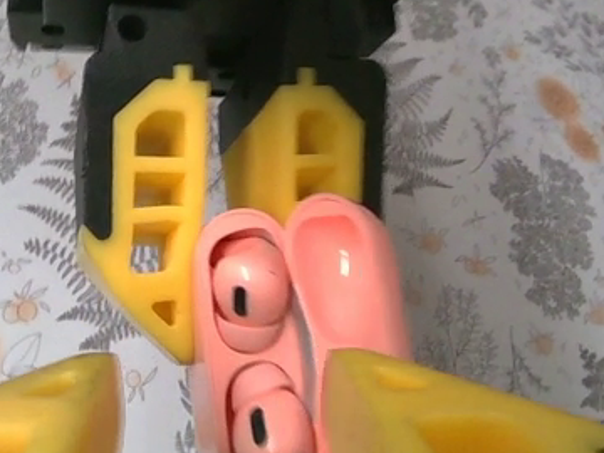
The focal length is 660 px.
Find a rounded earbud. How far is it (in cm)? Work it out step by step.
Location: (272, 438)
Opposite edges: (233, 423), (310, 420)
Size in pixels = sqrt((310 - 233)^2 + (423 - 420)^2) = 77 px
Real size ≈ 1.5 cm
Distance = focal length * real size / size in pixels = 660 * 1.5 / 77 = 12.9 cm
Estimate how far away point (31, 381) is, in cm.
8.1
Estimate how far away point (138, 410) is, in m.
0.339
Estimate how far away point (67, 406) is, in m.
0.073
